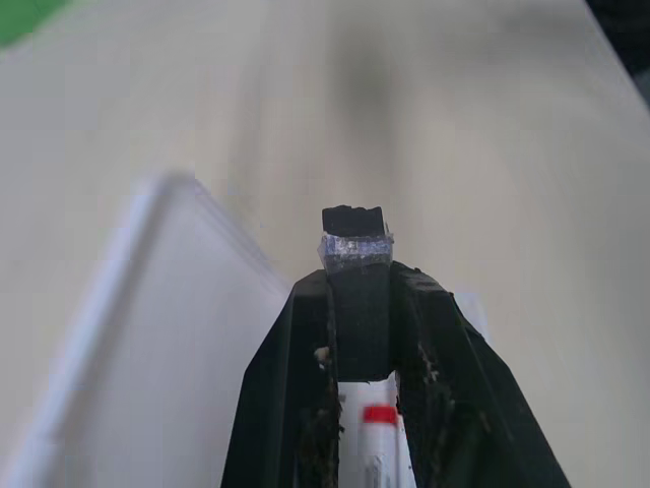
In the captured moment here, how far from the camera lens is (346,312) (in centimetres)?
8.5

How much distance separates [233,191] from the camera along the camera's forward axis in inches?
9.51

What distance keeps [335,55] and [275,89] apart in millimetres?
60

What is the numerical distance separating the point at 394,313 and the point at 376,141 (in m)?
0.195

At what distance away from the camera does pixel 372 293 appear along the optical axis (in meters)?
0.086

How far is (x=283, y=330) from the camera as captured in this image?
7.0 centimetres

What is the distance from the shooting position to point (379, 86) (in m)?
0.291

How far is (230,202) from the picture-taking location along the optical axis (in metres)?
0.235

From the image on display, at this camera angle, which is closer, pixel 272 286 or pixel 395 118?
pixel 272 286

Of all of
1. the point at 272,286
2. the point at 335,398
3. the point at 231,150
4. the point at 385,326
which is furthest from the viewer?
the point at 231,150

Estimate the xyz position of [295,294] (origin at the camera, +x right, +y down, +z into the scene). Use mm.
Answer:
(-6, 10, 80)

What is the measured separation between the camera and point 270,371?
0.065 m

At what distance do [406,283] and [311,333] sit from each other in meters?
0.024

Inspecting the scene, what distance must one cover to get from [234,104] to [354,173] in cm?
11.4

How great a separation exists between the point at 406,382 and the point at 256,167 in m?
0.201

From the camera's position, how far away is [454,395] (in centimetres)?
6.1

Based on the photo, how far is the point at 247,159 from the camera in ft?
0.850

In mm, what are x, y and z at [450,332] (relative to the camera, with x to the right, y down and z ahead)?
(21, 15, 68)

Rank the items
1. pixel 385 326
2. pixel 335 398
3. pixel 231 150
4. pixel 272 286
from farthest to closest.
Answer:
1. pixel 231 150
2. pixel 272 286
3. pixel 385 326
4. pixel 335 398

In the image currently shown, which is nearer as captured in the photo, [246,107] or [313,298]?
[313,298]

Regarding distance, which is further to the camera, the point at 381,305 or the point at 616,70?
the point at 616,70

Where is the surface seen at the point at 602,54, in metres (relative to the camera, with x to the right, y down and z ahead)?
(0.204, -0.141, 0.290)

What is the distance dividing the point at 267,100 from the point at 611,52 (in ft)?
0.843
